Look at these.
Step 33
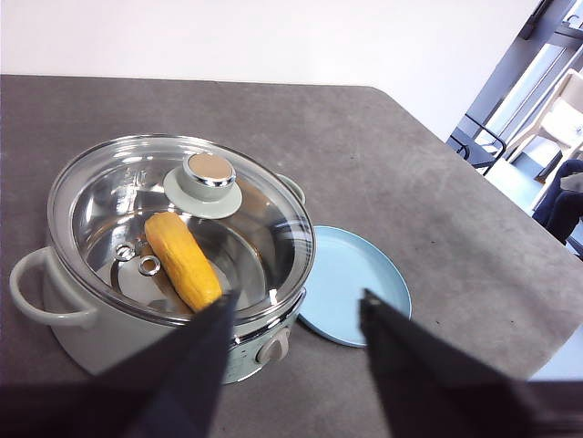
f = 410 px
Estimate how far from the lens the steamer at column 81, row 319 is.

The steamer at column 81, row 319 sits about 305 millimeters away.

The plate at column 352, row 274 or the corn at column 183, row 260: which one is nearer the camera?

The corn is the nearer one.

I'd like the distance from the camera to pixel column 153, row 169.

I'd estimate 442 millimeters.

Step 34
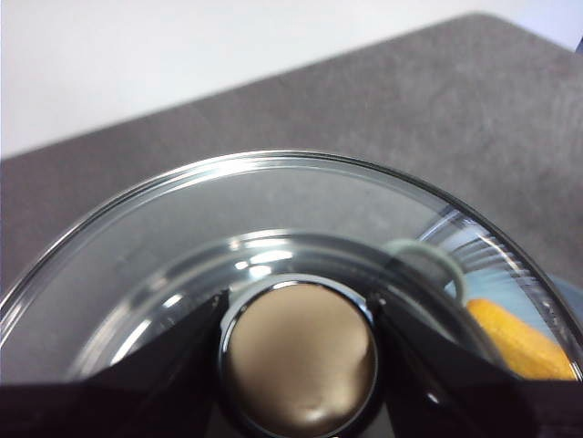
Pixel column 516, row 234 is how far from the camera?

About 481 millimeters from the camera.

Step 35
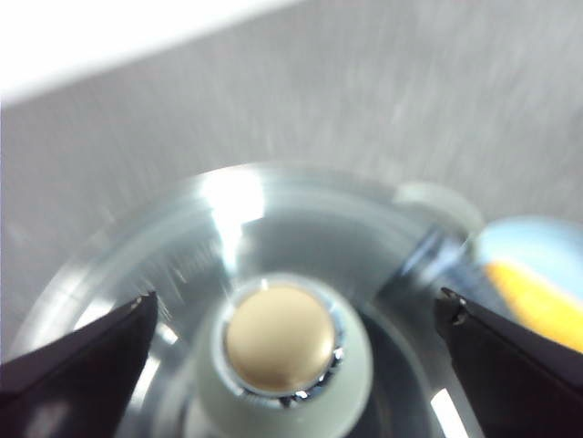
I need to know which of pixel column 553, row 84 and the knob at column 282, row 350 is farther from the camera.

The farther one is pixel column 553, row 84.

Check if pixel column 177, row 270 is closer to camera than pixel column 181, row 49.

yes

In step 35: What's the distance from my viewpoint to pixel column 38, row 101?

I'd estimate 506 millimeters.

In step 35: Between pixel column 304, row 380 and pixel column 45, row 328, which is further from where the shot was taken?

Pixel column 45, row 328 lies farther out.

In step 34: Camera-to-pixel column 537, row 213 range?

About 505 millimeters from the camera.

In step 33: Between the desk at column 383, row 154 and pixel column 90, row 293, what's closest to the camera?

Pixel column 90, row 293.

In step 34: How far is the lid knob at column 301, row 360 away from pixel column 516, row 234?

That's roughly 461 millimeters.

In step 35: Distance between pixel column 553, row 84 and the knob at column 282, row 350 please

My estimate is 555 millimeters.

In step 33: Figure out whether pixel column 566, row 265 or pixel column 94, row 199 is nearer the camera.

pixel column 94, row 199

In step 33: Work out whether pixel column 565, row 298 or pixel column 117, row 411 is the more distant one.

pixel column 565, row 298

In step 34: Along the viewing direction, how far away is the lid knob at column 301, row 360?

The depth is 96 millimeters.

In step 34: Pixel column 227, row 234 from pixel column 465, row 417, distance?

The distance is about 128 millimeters.

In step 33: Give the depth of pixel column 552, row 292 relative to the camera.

Estimated at 758 millimeters.

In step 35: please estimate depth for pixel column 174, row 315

Depth: 259 millimeters.

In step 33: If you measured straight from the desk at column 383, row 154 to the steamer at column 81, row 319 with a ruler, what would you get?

They're about 742 millimeters apart.

